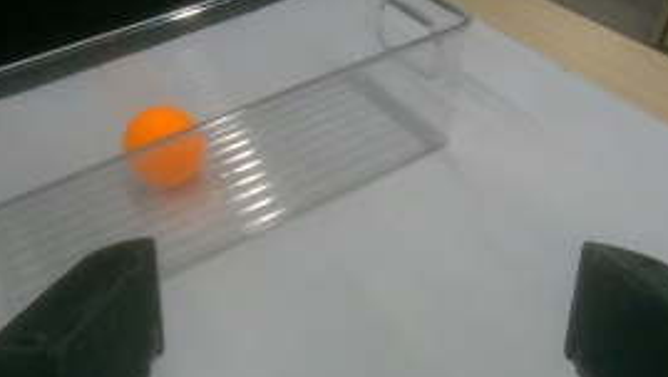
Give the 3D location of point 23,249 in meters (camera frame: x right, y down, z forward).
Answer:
(-0.120, 0.023, 0.202)

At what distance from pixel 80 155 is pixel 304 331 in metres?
0.163

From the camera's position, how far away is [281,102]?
0.224 metres

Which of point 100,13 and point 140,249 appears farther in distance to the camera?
point 100,13

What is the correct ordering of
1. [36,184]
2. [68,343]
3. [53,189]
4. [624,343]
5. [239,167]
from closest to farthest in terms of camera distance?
1. [68,343]
2. [624,343]
3. [53,189]
4. [239,167]
5. [36,184]

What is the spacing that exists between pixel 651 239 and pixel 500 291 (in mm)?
81

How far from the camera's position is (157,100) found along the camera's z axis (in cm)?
29.8

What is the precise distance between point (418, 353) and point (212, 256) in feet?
0.350

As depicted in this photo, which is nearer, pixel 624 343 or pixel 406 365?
pixel 624 343

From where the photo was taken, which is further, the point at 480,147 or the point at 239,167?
the point at 480,147

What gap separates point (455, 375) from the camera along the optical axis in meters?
0.210

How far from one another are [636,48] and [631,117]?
0.405 feet

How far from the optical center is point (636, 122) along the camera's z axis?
1.046 ft

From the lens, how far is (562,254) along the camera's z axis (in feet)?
0.825

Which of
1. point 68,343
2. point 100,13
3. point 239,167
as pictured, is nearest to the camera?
point 68,343

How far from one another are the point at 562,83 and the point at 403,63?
150mm

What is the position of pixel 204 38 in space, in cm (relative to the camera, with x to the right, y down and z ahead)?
(-6.9, -8.0, 29.3)

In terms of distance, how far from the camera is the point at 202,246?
9.92 inches

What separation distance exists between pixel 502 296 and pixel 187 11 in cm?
20.8

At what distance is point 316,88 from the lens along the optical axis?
0.229 meters

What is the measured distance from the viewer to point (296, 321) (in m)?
0.229

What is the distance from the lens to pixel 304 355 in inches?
8.54

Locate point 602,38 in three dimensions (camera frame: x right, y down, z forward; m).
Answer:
(0.203, -0.113, 0.426)
